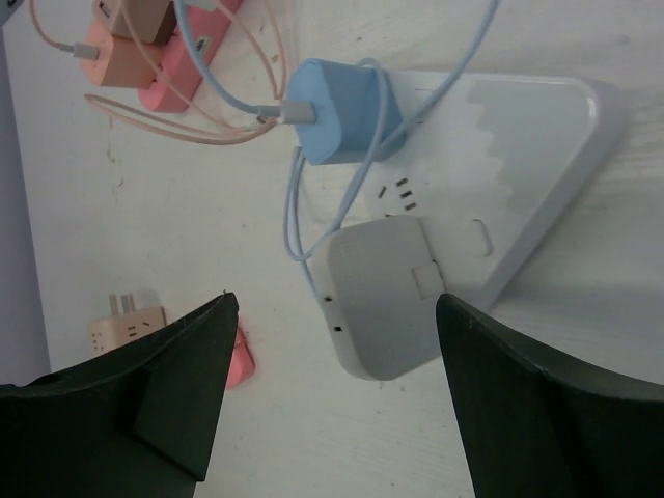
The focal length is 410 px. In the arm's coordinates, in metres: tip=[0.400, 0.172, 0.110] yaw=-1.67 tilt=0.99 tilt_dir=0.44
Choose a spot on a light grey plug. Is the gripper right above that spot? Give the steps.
Light grey plug: at (384, 295)
Where the gripper would land: (360, 298)
Offset right in the picture ~ 0.003 m
Offset up in the picture ~ 0.000 m
Picture right, in the arm's axes = (cos(yaw), sin(yaw)) = (cos(-1.67), sin(-1.67)) = (-0.099, -0.995)
Picture up, in the arm's axes = (-sin(yaw), cos(yaw)) = (0.995, -0.099)
Move = offset right * picture right + offset up * picture up = 0.003 * (-0.099, -0.995) + 0.000 * (0.995, -0.099) = (0.000, -0.003) m
Goal = tip + move = (0.400, 0.172) + (0.000, -0.003) = (0.400, 0.169) m
Distance to move = sqrt(0.000**2 + (-0.003)**2) = 0.003 m
Lined up (within 0.02 m)? 0.003 < 0.02, so yes
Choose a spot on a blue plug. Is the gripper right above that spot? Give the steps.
Blue plug: at (337, 109)
Where the gripper would land: (360, 298)
Offset right in the picture ~ -0.013 m
Offset up in the picture ~ 0.076 m
Picture right, in the arm's axes = (cos(yaw), sin(yaw)) = (cos(-1.67), sin(-1.67)) = (-0.099, -0.995)
Picture up, in the arm's axes = (-sin(yaw), cos(yaw)) = (0.995, -0.099)
Move = offset right * picture right + offset up * picture up = -0.013 * (-0.099, -0.995) + 0.076 * (0.995, -0.099) = (0.077, 0.005) m
Goal = tip + move = (0.400, 0.172) + (0.077, 0.005) = (0.477, 0.177) m
Distance to move = sqrt(0.077**2 + 0.005**2) = 0.077 m
Lined up (within 0.02 m)? 0.077 >= 0.02, so no
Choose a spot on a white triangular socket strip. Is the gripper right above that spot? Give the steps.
White triangular socket strip: at (519, 156)
Where the gripper would land: (360, 298)
Offset right in the picture ~ 0.049 m
Offset up in the picture ~ 0.055 m
Picture right, in the arm's axes = (cos(yaw), sin(yaw)) = (cos(-1.67), sin(-1.67)) = (-0.099, -0.995)
Picture up, in the arm's axes = (-sin(yaw), cos(yaw)) = (0.995, -0.099)
Move = offset right * picture right + offset up * picture up = 0.049 * (-0.099, -0.995) + 0.055 * (0.995, -0.099) = (0.050, -0.054) m
Goal = tip + move = (0.400, 0.172) + (0.050, -0.054) = (0.450, 0.118) m
Distance to move = sqrt(0.050**2 + (-0.054)**2) = 0.074 m
Lined up (within 0.02 m)? 0.074 >= 0.02, so no
